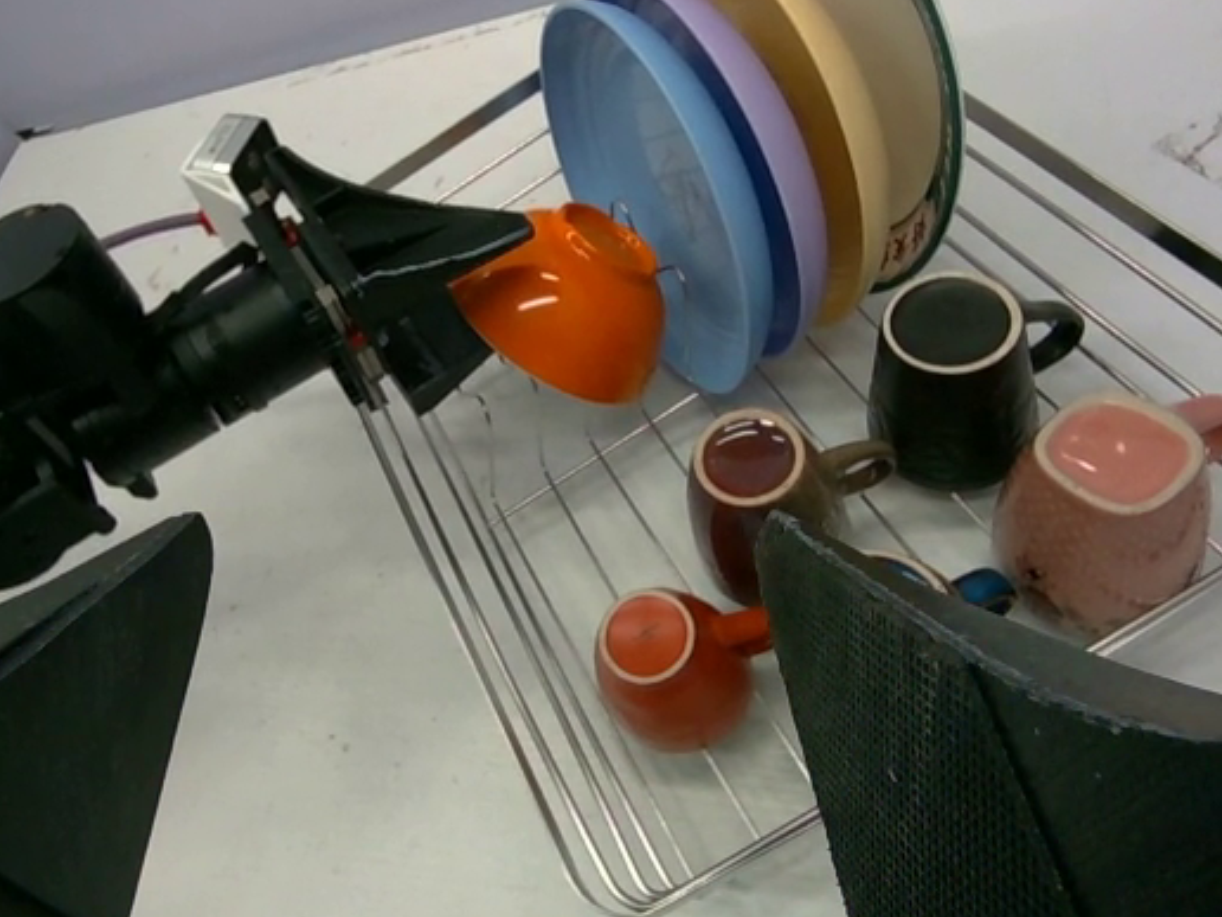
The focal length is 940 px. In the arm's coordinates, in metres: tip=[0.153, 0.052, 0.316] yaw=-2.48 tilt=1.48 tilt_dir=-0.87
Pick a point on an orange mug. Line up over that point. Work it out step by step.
Orange mug: pixel (669, 659)
Where the gripper would land: (781, 817)
Gap right in the picture ≈ -0.021 m
Gap up in the picture ≈ 0.046 m
Picture right, in the arm's axes = (cos(yaw), sin(yaw)) = (cos(-2.48), sin(-2.48)) = (-0.789, -0.614)
Picture up, in the arm's axes = (-sin(yaw), cos(yaw)) = (0.614, -0.789)
Move = gap right * picture right + gap up * picture up = -0.021 * (-0.789, -0.614) + 0.046 * (0.614, -0.789) = (0.045, -0.023) m
New position = tip + move = (0.153, 0.052) + (0.045, -0.023) = (0.198, 0.029) m
Length of the move = sqrt(0.045^2 + (-0.023)^2) = 0.051 m
Lined up already (within 0.02 m)? 0.051 >= 0.02, so no
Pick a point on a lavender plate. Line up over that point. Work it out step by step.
Lavender plate: pixel (754, 107)
Where the gripper would land: (781, 817)
Gap right in the picture ≈ 0.056 m, after correcting for the viewing angle (in raw pixels, the point is left of the landing spot)
Gap up in the picture ≈ 0.216 m
Picture right, in the arm's axes = (cos(yaw), sin(yaw)) = (cos(-2.48), sin(-2.48)) = (-0.789, -0.614)
Picture up, in the arm's axes = (-sin(yaw), cos(yaw)) = (0.614, -0.789)
Move = gap right * picture right + gap up * picture up = 0.056 * (-0.789, -0.614) + 0.216 * (0.614, -0.789) = (0.088, -0.205) m
New position = tip + move = (0.153, 0.052) + (0.088, -0.205) = (0.241, -0.153) m
Length of the move = sqrt(0.088^2 + (-0.205)^2) = 0.223 m
Lined up already (within 0.02 m)? 0.223 >= 0.02, so no
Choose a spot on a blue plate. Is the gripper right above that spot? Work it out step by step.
Blue plate: pixel (647, 150)
Where the gripper would land: (781, 817)
Gap right in the picture ≈ 0.001 m
Gap up in the picture ≈ 0.304 m
Picture right, in the arm's axes = (cos(yaw), sin(yaw)) = (cos(-2.48), sin(-2.48)) = (-0.789, -0.614)
Picture up, in the arm's axes = (-sin(yaw), cos(yaw)) = (0.614, -0.789)
Move = gap right * picture right + gap up * picture up = 0.001 * (-0.789, -0.614) + 0.304 * (0.614, -0.789) = (0.186, -0.240) m
New position = tip + move = (0.153, 0.052) + (0.186, -0.240) = (0.339, -0.188) m
Length of the move = sqrt(0.186^2 + (-0.240)^2) = 0.304 m
Lined up (within 0.02 m)? 0.304 >= 0.02, so no
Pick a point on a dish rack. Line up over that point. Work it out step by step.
Dish rack: pixel (543, 505)
Where the gripper would land: (781, 817)
Gap right in the picture ≈ -0.099 m
Gap up in the picture ≈ 0.164 m
Picture right, in the arm's axes = (cos(yaw), sin(yaw)) = (cos(-2.48), sin(-2.48)) = (-0.789, -0.614)
Picture up, in the arm's axes = (-sin(yaw), cos(yaw)) = (0.614, -0.789)
Move = gap right * picture right + gap up * picture up = -0.099 * (-0.789, -0.614) + 0.164 * (0.614, -0.789) = (0.179, -0.069) m
New position = tip + move = (0.153, 0.052) + (0.179, -0.069) = (0.332, -0.017) m
Length of the move = sqrt(0.179^2 + (-0.069)^2) = 0.192 m
Lined up already (within 0.02 m)? 0.192 >= 0.02, so no
